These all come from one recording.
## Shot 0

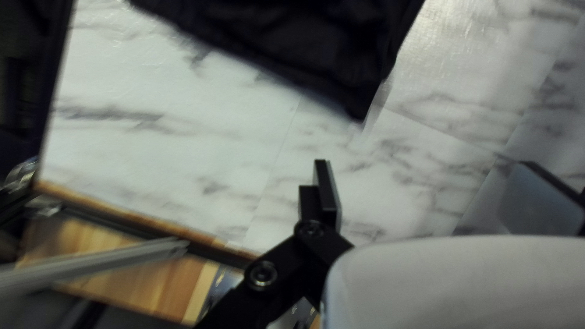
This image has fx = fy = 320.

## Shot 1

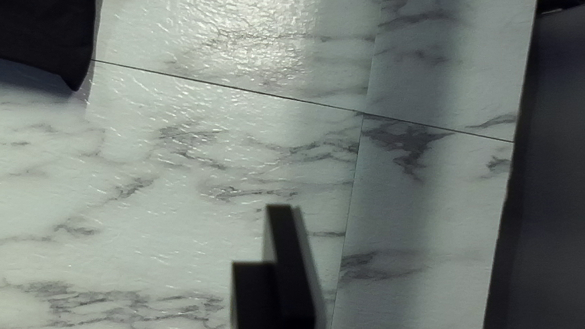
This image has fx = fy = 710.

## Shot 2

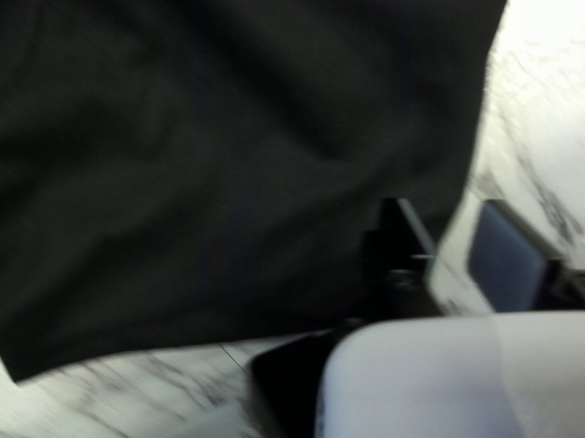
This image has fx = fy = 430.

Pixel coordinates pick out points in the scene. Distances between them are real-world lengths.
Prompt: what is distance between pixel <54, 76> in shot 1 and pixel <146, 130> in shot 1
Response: 8.1 centimeters.

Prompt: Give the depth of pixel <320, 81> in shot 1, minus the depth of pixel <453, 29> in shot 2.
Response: 41.4 centimeters.

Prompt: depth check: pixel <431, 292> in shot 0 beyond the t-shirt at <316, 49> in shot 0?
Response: No.

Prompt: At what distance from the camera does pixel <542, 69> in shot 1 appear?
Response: 69.7 centimeters.

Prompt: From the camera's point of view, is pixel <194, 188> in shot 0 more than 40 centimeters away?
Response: Yes.

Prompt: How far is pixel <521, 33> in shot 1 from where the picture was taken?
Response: 68.3 centimeters.

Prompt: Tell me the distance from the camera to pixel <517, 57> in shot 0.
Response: 43.7 centimeters.

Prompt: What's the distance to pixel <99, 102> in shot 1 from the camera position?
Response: 52.9 centimeters.

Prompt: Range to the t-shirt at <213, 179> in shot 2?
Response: 21.1 centimeters.

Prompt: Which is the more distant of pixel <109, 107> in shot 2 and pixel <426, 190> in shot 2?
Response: Pixel <426, 190> in shot 2.

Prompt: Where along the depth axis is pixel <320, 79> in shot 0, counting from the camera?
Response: 41.6 centimeters.

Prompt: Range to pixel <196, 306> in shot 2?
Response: 24.9 centimeters.

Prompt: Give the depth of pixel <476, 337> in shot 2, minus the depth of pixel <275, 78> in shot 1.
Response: -50.9 centimeters.

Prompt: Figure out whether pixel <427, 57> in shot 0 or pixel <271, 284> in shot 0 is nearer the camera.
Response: Pixel <271, 284> in shot 0.

